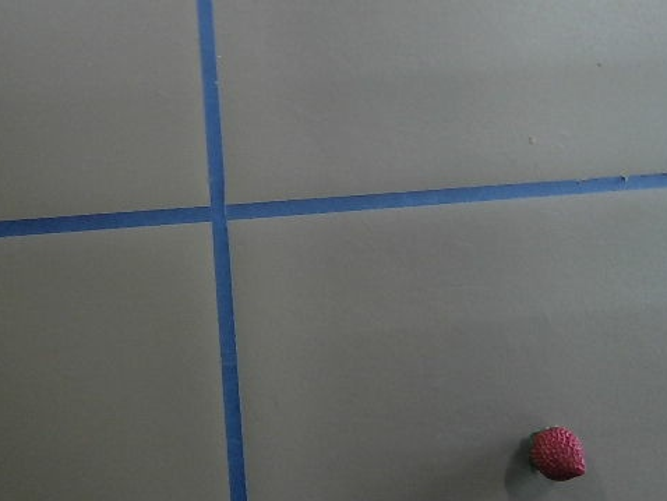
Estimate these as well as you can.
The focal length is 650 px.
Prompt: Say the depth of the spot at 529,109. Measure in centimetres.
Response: About 43.0 centimetres.

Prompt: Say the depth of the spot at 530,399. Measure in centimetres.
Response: About 41.5 centimetres.

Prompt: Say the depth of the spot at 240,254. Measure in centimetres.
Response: About 40.2 centimetres.

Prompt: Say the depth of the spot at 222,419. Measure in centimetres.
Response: About 39.3 centimetres.

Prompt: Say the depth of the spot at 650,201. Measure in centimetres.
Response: About 43.5 centimetres.

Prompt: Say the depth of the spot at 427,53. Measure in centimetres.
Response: About 42.5 centimetres.

